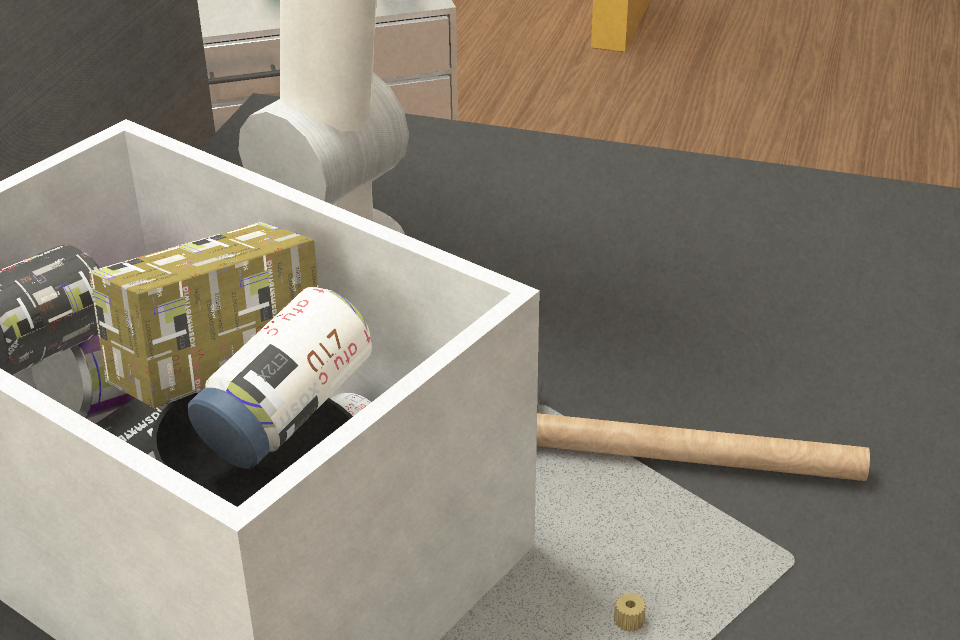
The hammer near (702,446) — depth in centimeters? Format: JSON
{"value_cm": 103.4}
Can you tell how far the point at (397,227) is from the camera in centimeters? Format: JSON
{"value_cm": 126.4}
Which is farther away in this picture, the box near (194,307) or the point at (597,47)? Format: JSON
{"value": "point at (597,47)"}
Give the depth of the jar near (280,377) relative to the camera. In centimeters, please. Format: JSON
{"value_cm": 83.0}
If you measured straight from the point at (597,47) to the box near (194,307) with a ruler, what would you get in centimeters? Format: JSON
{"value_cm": 305.2}
